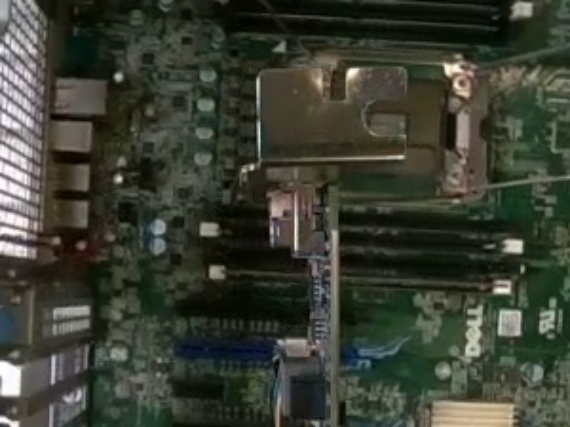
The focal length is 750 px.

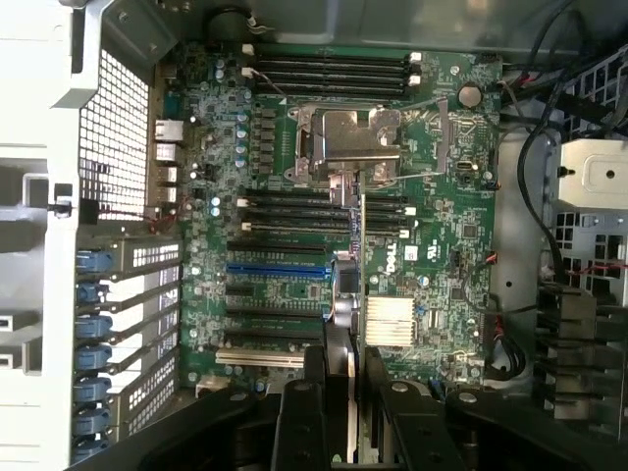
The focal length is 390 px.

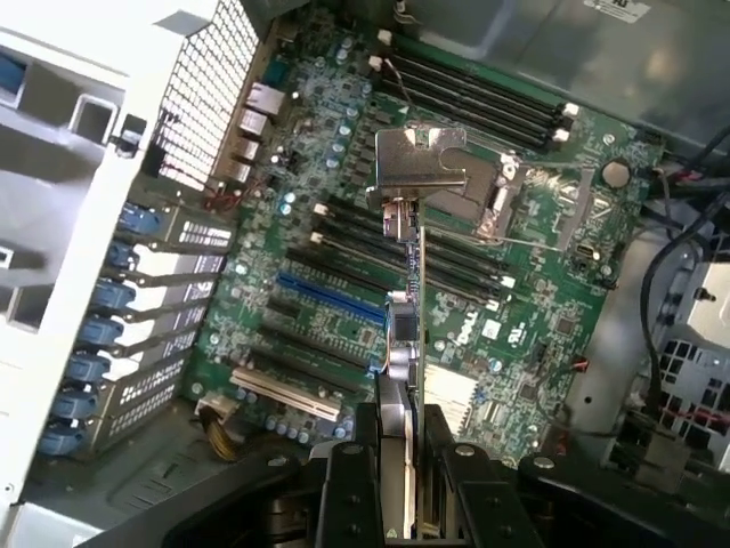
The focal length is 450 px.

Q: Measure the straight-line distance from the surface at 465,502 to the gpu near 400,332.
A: 68 mm
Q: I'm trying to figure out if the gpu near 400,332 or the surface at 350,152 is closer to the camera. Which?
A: the gpu near 400,332
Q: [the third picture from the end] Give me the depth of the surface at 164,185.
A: 381 mm
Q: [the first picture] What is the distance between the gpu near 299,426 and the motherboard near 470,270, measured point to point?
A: 248 mm
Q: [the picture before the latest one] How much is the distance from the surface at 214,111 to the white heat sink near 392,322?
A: 252 mm
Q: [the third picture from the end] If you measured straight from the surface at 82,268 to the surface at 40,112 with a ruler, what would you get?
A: 76 mm
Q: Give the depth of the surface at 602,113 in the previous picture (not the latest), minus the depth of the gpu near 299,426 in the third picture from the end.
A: 154 mm
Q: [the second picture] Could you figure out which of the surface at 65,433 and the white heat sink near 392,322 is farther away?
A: the white heat sink near 392,322
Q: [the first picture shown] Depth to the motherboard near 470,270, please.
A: 376 mm
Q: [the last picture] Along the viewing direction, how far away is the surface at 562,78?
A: 318 mm
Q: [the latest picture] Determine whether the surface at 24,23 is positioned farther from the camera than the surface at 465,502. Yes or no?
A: yes
